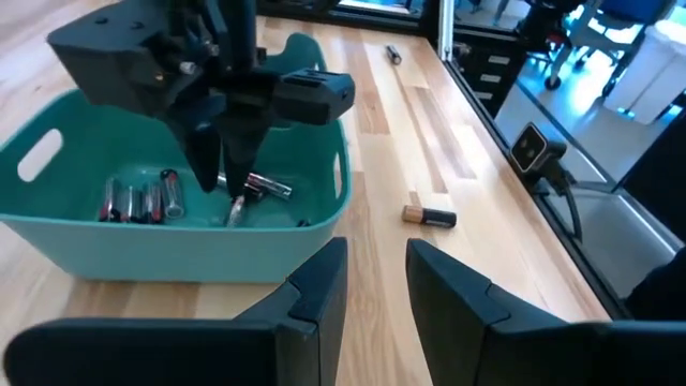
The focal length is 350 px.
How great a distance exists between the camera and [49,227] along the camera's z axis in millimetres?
172

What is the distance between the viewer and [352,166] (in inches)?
14.37

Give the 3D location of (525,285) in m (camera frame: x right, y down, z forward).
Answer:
(0.149, 0.074, 0.286)

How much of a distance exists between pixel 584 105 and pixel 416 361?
10.443 feet

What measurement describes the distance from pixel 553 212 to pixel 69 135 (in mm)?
435

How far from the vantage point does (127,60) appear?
0.490 feet

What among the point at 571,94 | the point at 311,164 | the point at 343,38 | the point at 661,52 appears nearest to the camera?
the point at 311,164

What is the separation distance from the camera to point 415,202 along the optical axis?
341mm

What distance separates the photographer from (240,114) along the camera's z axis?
212 millimetres

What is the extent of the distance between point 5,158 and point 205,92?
12.1 centimetres

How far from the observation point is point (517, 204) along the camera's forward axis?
363 mm

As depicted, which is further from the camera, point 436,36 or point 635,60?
point 635,60

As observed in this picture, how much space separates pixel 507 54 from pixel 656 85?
246.1cm

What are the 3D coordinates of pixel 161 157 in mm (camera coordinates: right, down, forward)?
(-163, -34, 304)

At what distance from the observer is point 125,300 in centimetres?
22.6

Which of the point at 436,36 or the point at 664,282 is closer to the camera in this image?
the point at 664,282

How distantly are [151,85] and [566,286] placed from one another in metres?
0.333

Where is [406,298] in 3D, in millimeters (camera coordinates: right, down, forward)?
(45, 77, 260)

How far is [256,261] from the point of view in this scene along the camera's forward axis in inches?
8.53

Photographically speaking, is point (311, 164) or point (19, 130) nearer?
point (19, 130)

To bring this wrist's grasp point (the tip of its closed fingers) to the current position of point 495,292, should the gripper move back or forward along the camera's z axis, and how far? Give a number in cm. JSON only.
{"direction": "back", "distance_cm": 4.0}

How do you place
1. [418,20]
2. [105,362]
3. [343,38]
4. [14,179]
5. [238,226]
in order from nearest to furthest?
[105,362]
[14,179]
[238,226]
[343,38]
[418,20]

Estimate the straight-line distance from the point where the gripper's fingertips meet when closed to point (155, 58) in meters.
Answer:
0.133

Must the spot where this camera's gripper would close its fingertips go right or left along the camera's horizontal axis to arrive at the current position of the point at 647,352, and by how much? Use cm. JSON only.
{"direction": "right", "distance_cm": 2.0}

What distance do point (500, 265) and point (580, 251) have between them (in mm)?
91

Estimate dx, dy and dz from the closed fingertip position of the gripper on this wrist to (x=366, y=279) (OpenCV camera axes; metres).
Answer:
(0.005, 0.045, 0.158)

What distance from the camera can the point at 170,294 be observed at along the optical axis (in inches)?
9.21
